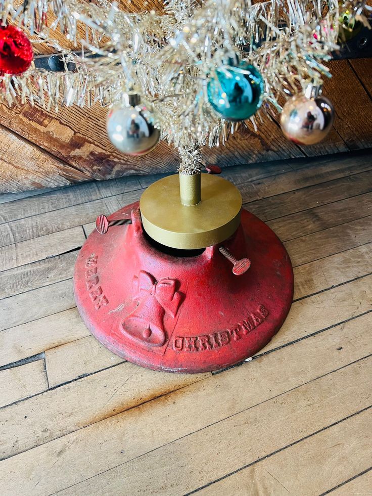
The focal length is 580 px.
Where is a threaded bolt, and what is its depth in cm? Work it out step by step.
Location: (108, 223)
Edges: (95, 225), (131, 221)
Size in pixels = √((131 − 95)² + (225 − 221)²) = 36 px
Actual size ≈ 5.0 cm
Depth = focal length × actual size ÷ size in pixels = 580 × 5.0 ÷ 36 = 80.6 cm
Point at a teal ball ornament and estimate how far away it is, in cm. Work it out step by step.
Location: (235, 91)
Edges: (222, 117), (250, 64)
Size in pixels = √((250 − 222)² + (117 − 64)²) = 60 px
Actual size ≈ 5.6 cm
Depth = focal length × actual size ÷ size in pixels = 580 × 5.6 ÷ 60 = 54.1 cm
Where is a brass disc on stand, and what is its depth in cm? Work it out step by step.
Location: (191, 216)
Edges: (141, 213), (240, 208)
Size in pixels = √((240 − 141)² + (213 − 208)²) = 99 px
Actual size ≈ 12.9 cm
Depth = focal length × actual size ÷ size in pixels = 580 × 12.9 ÷ 99 = 75.6 cm
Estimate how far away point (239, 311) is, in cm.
81.1
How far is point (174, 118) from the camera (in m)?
0.646
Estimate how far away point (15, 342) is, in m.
0.823
